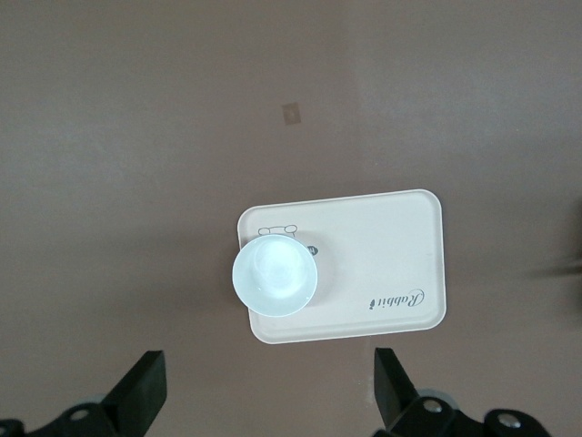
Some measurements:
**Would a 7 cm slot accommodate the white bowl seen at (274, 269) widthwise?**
no

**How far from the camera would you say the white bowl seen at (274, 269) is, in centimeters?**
52.9 cm

